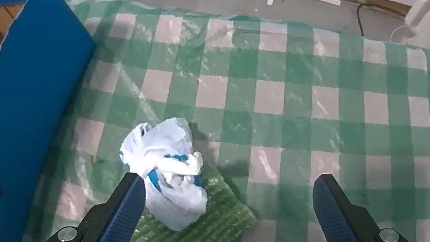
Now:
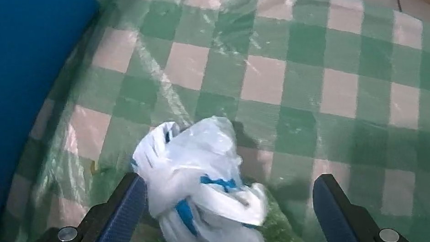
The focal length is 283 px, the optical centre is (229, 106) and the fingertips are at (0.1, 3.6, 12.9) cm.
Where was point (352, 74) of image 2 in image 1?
[279, 82]
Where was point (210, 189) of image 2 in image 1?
[170, 161]
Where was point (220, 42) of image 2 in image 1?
[180, 67]
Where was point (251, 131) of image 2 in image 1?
[203, 128]
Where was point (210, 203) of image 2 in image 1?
[169, 169]
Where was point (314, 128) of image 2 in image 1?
[250, 124]
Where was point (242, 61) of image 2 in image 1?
[196, 79]
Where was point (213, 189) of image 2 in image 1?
[172, 161]
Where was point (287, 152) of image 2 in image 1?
[230, 142]
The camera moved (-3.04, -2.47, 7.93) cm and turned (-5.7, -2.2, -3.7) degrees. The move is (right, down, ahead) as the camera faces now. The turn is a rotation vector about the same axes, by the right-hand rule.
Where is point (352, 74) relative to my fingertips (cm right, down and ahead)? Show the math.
Same point in image 1: (279, 82)
Lens distortion: too large to triangulate
Depth ~ 20.5 cm
Right of the camera ~ 9.6 cm
Down from the camera ~ -2.5 cm
Offset = (right, down, depth) - fingertips = (9.6, -2.5, 20.5) - (0.1, 3.6, 12.9) = (9.5, -6.1, 7.6) cm
Would closing now pinch that exact spot? no
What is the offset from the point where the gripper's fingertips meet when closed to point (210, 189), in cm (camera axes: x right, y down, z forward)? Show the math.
Same point in image 1: (170, 161)
Lens distortion: small
Corrected for the turn = (170, 161) rotated by (5.7, 2.2, 3.7) degrees = (180, 128)
Shift in y = 128 - 189 = -61 px
Pixels from centre = 128 - 106 = 22 px
Depth = (focal length * move down - pixels from centre * move ahead) / shift = (283 * (-2.47) - 22 * 7.93) / (-61) = (-699.01 - 174.46) / (-61) = -873.47 / (-61) = 14.3 cm
Right of the camera = (x - centre x) * depth / focal length = (210 - 229) * 14.3 / 283 = -1.0 cm
Down from the camera = (y - centre y) * depth / focal length = (189 - 106) * 14.3 / 283 = 4.2 cm
Offset = (right, down, depth) - fingertips = (-1.0, 4.2, 14.3) - (0.1, 3.6, 12.9) = (-1.1, 0.6, 1.4) cm
Would closing now pinch that exact spot? maybe
